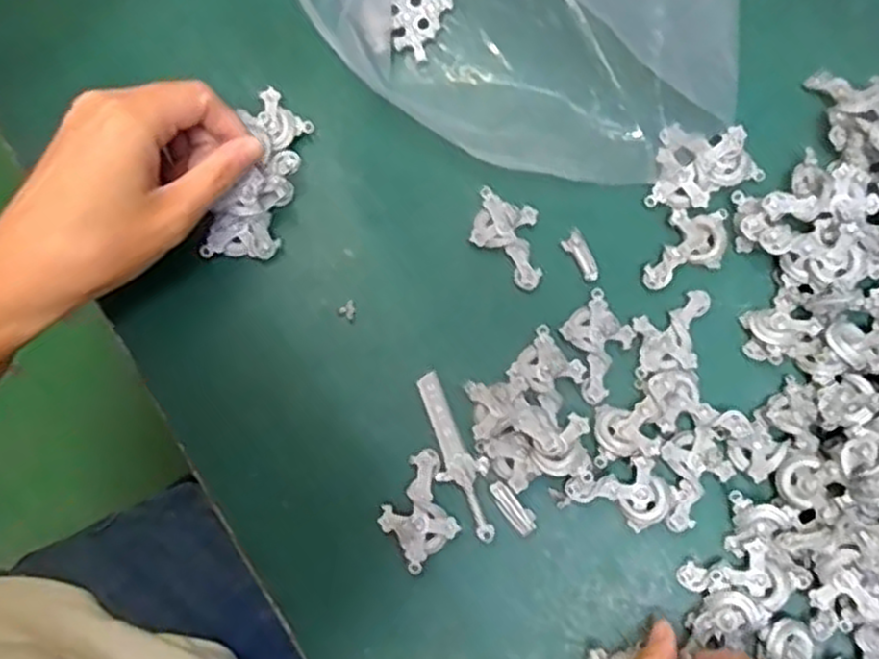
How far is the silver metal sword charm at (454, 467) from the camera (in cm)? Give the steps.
Edge pixels: (432, 371), (483, 542)
Actual size ≈ 8.1 cm
Apparent size = √((483 - 432)² + (542 - 371)²) = 178 px
Focal length ≈ 760 px
Distance from the camera = focal length × actual size / apparent size = 760 × 8.1 / 178 = 34.6 cm
